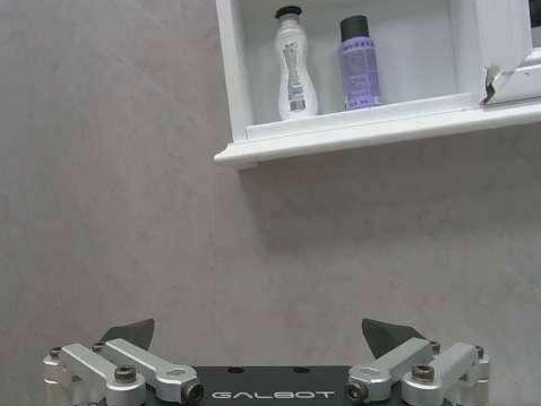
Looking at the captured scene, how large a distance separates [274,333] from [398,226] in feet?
0.761

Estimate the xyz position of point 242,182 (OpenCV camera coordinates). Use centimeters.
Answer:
(-4.1, -2.9, 64.5)

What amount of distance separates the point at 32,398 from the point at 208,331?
0.340 m

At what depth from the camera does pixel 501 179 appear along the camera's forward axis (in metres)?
0.601

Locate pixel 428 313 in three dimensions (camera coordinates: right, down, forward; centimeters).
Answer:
(21.4, 15.2, 61.7)

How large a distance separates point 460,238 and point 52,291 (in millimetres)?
618

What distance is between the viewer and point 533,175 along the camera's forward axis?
1.955 ft

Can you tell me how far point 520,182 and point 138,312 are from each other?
567 millimetres

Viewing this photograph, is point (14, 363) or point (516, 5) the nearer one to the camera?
point (516, 5)

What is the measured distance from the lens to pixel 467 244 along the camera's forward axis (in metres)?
0.608

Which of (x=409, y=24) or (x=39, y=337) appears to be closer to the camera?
(x=409, y=24)

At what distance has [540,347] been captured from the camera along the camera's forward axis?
0.601 meters

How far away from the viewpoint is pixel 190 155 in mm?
655

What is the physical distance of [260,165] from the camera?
0.641 metres

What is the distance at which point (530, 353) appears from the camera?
1.976 feet

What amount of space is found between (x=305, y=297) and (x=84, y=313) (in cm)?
35.3

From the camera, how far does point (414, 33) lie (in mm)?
606

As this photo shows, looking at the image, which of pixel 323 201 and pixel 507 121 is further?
pixel 323 201

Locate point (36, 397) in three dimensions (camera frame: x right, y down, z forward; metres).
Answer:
(-0.394, 0.328, 0.704)

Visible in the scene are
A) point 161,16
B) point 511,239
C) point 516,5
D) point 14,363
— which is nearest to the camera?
point 516,5

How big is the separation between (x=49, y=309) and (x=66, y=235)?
12.7 centimetres

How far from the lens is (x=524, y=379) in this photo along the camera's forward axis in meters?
0.604

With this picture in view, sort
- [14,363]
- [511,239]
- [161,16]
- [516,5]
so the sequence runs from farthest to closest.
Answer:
1. [14,363]
2. [161,16]
3. [511,239]
4. [516,5]
